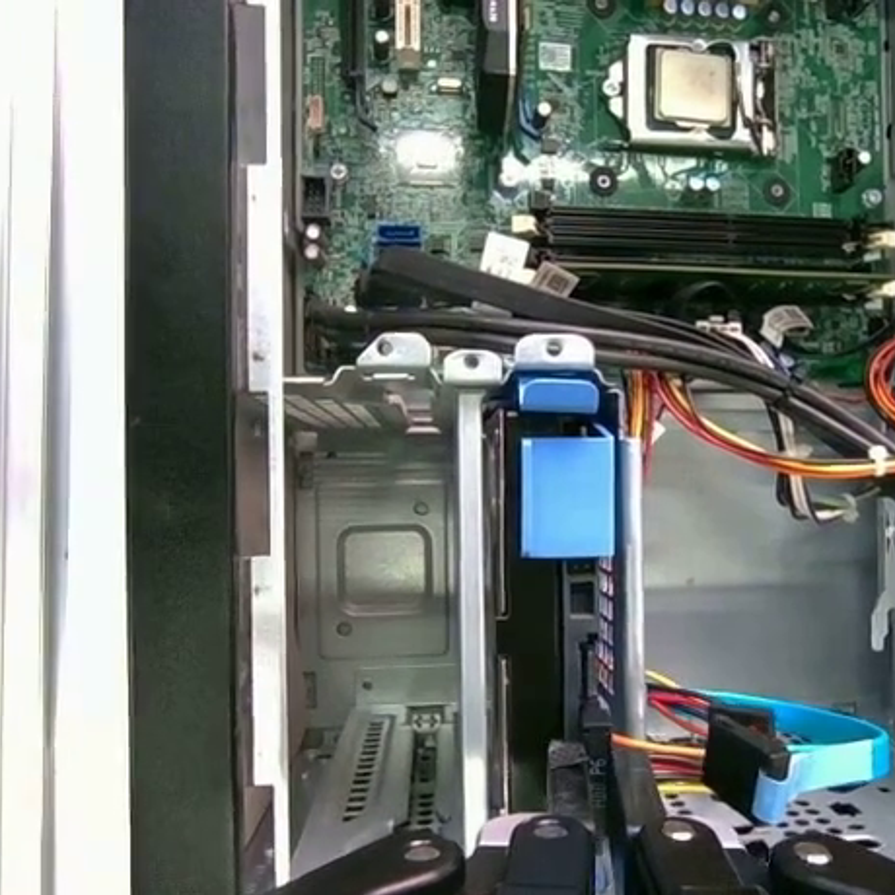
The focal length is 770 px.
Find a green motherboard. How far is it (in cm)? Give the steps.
Location: (401, 156)
Edge pixels: (300, 151), (882, 151)
Size in the image = 882 - 300 = 582 px
Actual size ≈ 24.5 cm
Depth = focal length * actual size / size in the image = 770 * 24.5 / 582 = 32.4 cm
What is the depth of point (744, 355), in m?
0.264
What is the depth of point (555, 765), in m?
0.163
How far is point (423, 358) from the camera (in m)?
0.161
